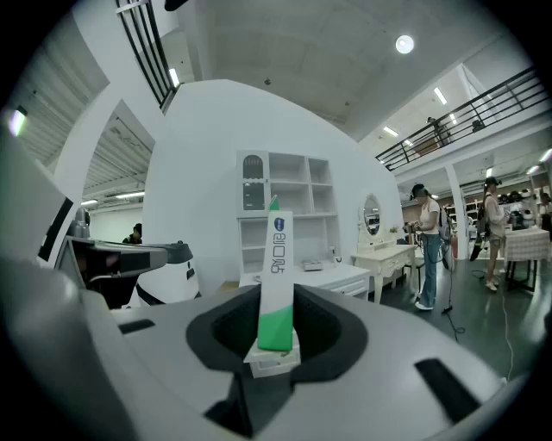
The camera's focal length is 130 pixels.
**Checking: how far is the point at (193, 145) from my camera right now? I need it in meters. Format: JSON**
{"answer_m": 1.28}

**Could you check if the point at (258, 235) is closer to the camera than 0.7 m? Format: JSON**
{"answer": false}

**How much distance separates the camera from the point at (381, 154)? I need it in meters. Format: JSON**
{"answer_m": 4.14}

**What's the range from the camera to the point at (203, 263)? I need it in meters. Format: JSON**
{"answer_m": 1.20}

**What's the distance to the point at (266, 218) from the camera position? I need it in meters. Format: JSON**
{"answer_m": 1.13}

**Please compare the point at (191, 289) and the point at (358, 139) and say which is nearer to the camera. Format: JSON**
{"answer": "point at (191, 289)"}

